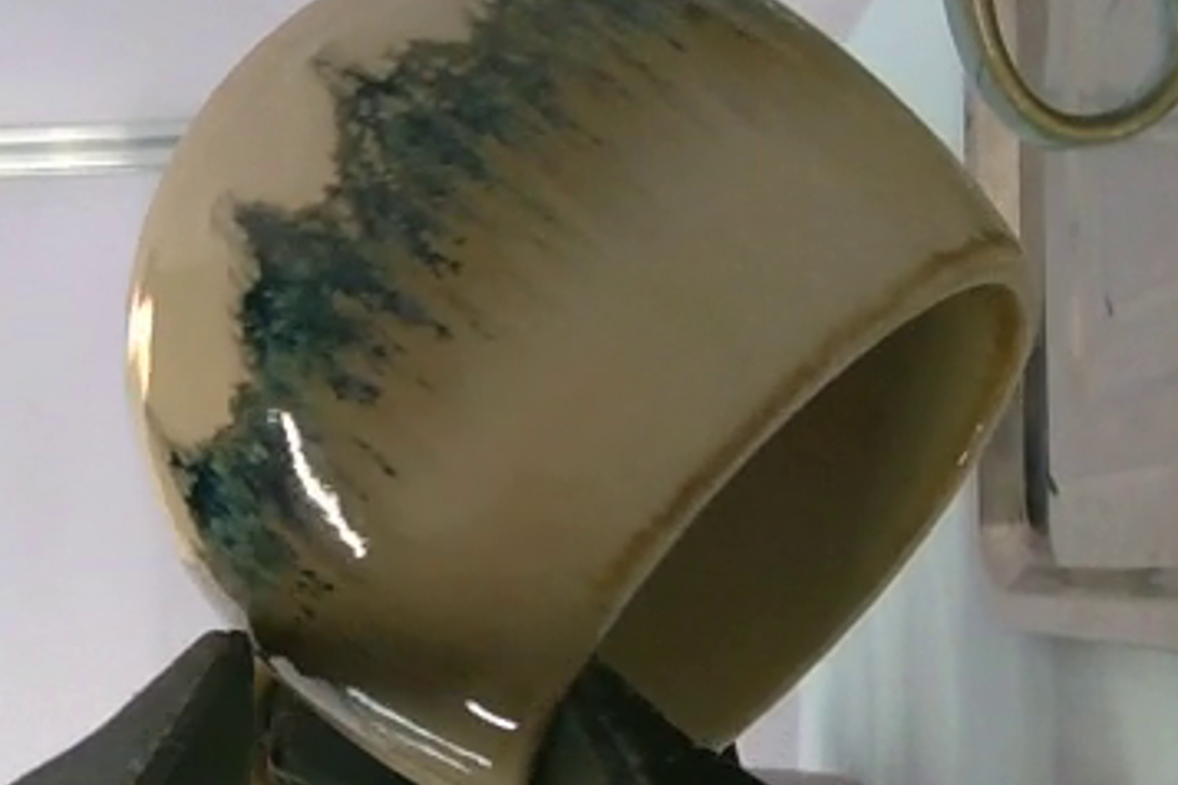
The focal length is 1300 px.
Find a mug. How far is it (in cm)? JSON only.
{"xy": [579, 324], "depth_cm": 11.5}
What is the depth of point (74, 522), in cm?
93.6
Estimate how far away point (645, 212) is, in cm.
11.7
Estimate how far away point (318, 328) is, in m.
0.120
